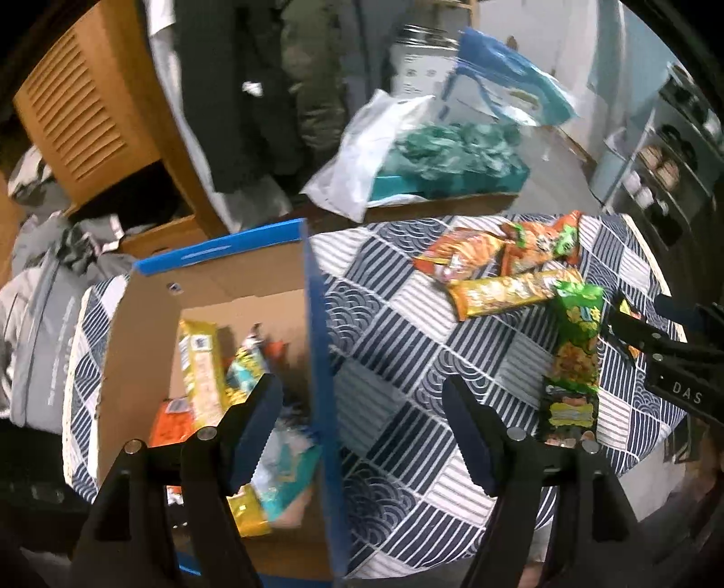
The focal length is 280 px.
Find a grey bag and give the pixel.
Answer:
[41, 326]

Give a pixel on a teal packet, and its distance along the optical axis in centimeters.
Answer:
[290, 457], 16.3 centimeters

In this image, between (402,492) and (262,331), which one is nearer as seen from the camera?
(402,492)

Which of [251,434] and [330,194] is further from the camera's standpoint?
[330,194]

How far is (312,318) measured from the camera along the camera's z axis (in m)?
0.202

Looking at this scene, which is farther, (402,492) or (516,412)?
(516,412)

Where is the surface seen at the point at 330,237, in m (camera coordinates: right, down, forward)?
(-0.039, -0.088, 0.355)

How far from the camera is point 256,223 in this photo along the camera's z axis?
70.8 cm

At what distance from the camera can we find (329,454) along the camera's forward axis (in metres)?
0.175

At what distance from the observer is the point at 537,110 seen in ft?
1.018

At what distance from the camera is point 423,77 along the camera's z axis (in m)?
0.491

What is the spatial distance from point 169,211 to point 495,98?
3.032 feet

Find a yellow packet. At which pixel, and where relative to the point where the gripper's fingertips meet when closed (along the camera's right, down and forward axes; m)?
(202, 367), offset (-0.143, 0.022, 0.087)

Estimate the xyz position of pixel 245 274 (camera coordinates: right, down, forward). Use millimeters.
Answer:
(-129, -33, 290)

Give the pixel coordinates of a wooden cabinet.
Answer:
(86, 118)

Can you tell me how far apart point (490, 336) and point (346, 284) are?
0.179 meters

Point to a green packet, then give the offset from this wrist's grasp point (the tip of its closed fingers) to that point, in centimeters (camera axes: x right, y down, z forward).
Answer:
[577, 335], offset (25.5, 0.2, 12.0)

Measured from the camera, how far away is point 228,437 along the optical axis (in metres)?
0.069

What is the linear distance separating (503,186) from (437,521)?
0.564 metres

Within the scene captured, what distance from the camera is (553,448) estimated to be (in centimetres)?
6.3

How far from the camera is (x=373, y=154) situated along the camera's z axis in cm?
42.0

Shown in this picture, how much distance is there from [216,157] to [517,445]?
0.575 meters
